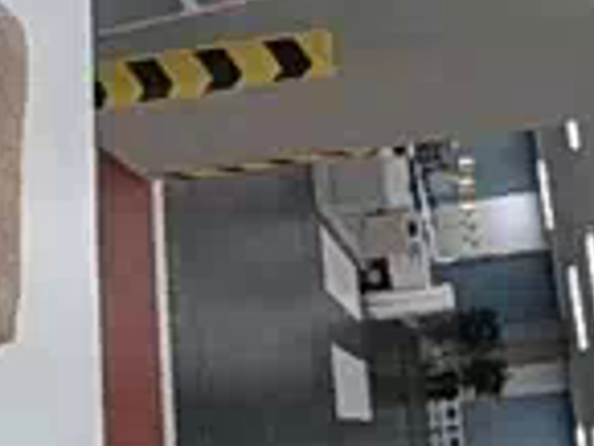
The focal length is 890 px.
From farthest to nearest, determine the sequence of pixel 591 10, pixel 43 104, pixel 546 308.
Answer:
pixel 546 308 → pixel 591 10 → pixel 43 104

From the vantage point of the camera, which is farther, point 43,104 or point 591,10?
point 591,10

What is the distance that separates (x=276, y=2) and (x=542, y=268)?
8.69m

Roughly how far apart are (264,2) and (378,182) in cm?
527.7

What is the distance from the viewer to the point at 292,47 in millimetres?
2325

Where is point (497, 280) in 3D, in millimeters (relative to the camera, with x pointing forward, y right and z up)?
(10519, 2411, -689)

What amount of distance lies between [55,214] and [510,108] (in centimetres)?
229.6

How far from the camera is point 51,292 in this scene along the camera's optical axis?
58.0 centimetres

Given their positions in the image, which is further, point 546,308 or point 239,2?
point 546,308

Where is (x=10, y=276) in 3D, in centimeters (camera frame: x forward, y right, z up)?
(45.1, -14.2, -2.7)

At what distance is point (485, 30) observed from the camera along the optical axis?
2223mm

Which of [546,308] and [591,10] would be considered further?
[546,308]

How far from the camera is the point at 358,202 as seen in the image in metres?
7.44

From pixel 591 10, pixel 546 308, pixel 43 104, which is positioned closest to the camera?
pixel 43 104

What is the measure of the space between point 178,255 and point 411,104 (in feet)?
4.15

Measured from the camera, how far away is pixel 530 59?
2395 millimetres

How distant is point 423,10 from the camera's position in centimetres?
226.0

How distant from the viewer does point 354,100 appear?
2.58 meters

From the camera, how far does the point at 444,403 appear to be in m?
10.46

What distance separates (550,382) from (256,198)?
21.276 ft

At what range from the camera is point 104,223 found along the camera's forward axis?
2814 millimetres

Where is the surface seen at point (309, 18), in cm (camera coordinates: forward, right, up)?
(232.4, 3.6, 53.1)

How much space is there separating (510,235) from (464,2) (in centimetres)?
832.7
